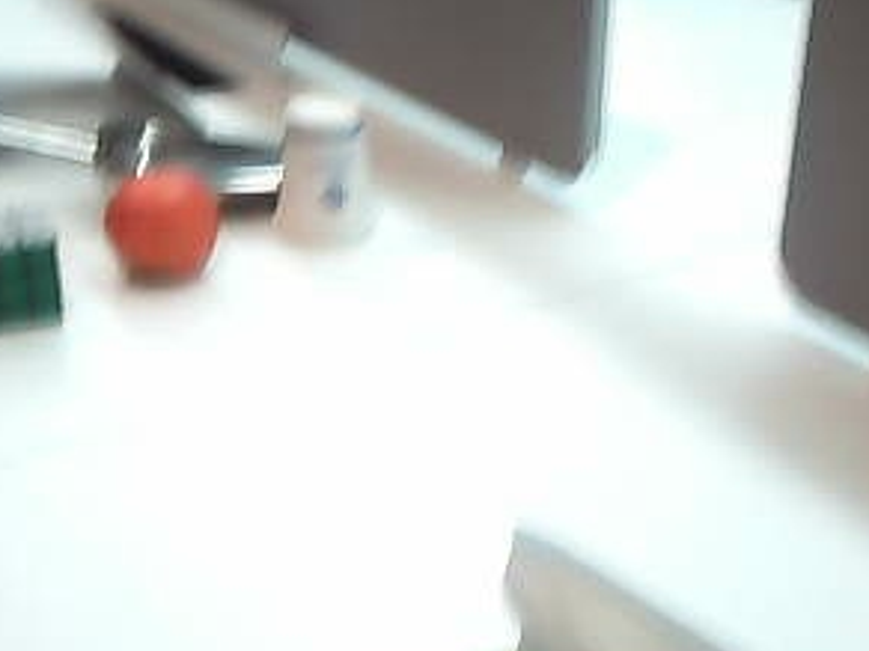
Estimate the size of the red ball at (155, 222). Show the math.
Real size ≈ 7.2 cm
Opposite edges: (105, 222), (218, 222)
Apparent size = 218 - 105 = 113 px
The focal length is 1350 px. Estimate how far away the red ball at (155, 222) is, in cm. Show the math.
Distance = focal length · real size / apparent size = 1350 · 7.2 / 113 = 86.0 cm
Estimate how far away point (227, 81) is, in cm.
130.1
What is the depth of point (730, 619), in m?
0.628
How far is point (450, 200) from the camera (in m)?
1.072
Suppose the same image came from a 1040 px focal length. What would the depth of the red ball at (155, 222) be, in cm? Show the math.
Distance = focal length · real size / apparent size = 1040 · 7.2 / 113 = 66.3 cm
